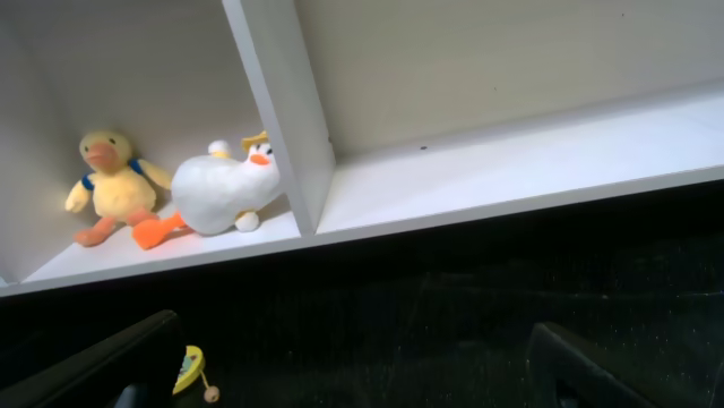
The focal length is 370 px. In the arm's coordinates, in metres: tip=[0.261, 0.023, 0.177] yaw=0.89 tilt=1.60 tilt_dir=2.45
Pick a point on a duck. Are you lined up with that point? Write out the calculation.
Duck: at (108, 183)
Where the gripper would land if lowered straight down: below the picture
Gap right in the picture ≈ -0.304 m
Gap up in the picture ≈ 0.306 m
Picture right, in the arm's axes = (cos(yaw), sin(yaw)) = (cos(0.89), sin(0.89)) = (0.629, 0.777)
Picture up, in the arm's axes = (-sin(yaw), cos(yaw)) = (-0.777, 0.629)
Move = gap right × picture right + gap up × picture up = -0.304 × (0.629, 0.777) + 0.306 × (-0.777, 0.629) = (-0.429, -0.044) m
Goal = tip + move = (0.261, 0.023) + (-0.429, -0.044) = (-0.168, -0.021) m
Distance to move = √((-0.429)² + (-0.044)²) = 0.431 m
Lined up (within 0.02 m)? 0.431 ≥ 0.02, so no
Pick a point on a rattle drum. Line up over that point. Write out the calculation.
Rattle drum: at (194, 368)
Where the gripper would land if lowered straight down: below the picture
Gap right in the picture ≈ -0.190 m
Gap up in the picture ≈ 0.144 m
Picture right, in the arm's axes = (cos(yaw), sin(yaw)) = (cos(0.89), sin(0.89)) = (0.629, 0.777)
Picture up, in the arm's axes = (-sin(yaw), cos(yaw)) = (-0.777, 0.629)
Move = gap right × picture right + gap up × picture up = -0.190 × (0.629, 0.777) + 0.144 × (-0.777, 0.629) = (-0.231, -0.057) m
Goal = tip + move = (0.261, 0.023) + (-0.231, -0.057) = (0.030, -0.034) m
Distance to move = √((-0.231)² + (-0.057)²) = 0.238 m
Lined up already (within 0.02 m)? 0.238 ≥ 0.02, so no
